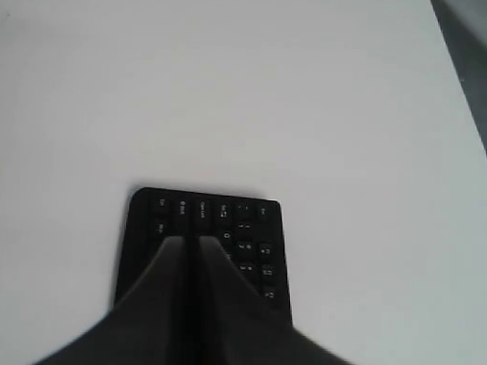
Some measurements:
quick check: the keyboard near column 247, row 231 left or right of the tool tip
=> Right
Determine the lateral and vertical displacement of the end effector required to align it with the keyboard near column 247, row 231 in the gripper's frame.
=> Right 5.7 centimeters, down 12.7 centimeters
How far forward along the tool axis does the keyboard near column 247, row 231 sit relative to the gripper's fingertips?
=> 26.6 centimeters
